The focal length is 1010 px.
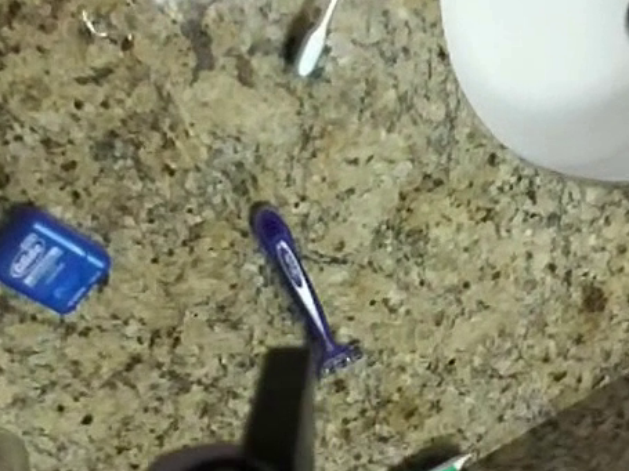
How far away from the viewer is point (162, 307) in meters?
0.57

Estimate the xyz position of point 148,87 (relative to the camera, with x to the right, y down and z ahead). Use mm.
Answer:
(-80, -72, 509)

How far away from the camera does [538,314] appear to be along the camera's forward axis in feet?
2.16

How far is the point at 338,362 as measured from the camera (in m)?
0.62

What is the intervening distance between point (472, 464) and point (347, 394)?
0.12 m

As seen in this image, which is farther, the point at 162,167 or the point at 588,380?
the point at 588,380

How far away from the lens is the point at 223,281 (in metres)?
0.57

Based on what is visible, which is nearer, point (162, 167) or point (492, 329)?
point (162, 167)

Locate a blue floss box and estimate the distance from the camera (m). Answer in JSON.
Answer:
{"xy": [46, 258], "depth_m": 0.514}

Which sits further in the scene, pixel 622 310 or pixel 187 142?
pixel 622 310

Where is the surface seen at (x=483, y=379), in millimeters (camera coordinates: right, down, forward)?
(113, 97, 671)

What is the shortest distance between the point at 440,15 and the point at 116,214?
198mm

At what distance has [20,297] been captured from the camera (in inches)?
21.16

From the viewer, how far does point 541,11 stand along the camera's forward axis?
55.7 centimetres

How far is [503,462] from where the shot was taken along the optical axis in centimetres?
69.5

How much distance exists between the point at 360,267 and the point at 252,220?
7.7 cm

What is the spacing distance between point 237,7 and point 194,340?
0.19m

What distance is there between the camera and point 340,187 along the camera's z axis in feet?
1.86

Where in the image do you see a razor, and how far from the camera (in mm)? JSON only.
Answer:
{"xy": [302, 283], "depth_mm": 575}
